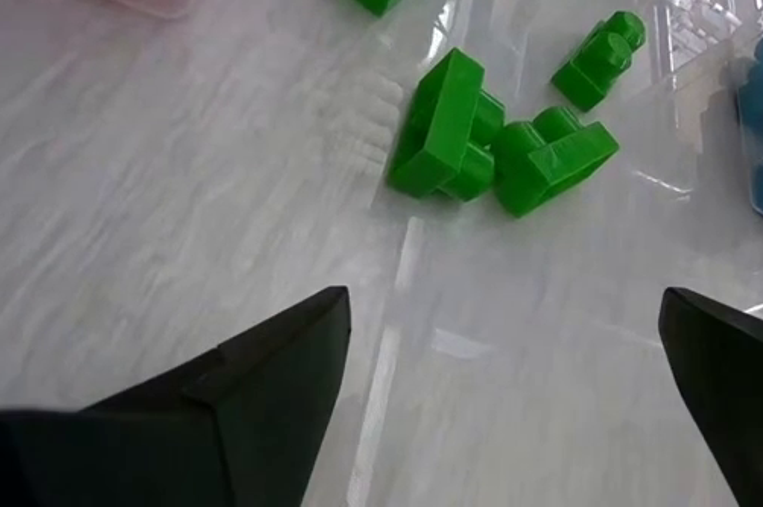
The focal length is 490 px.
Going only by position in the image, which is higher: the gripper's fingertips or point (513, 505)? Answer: The gripper's fingertips
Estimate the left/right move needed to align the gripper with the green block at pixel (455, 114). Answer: Left by 1.1 centimetres
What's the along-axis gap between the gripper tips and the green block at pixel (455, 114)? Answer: 11.9 centimetres
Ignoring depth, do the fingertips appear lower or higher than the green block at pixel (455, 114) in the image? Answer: Lower
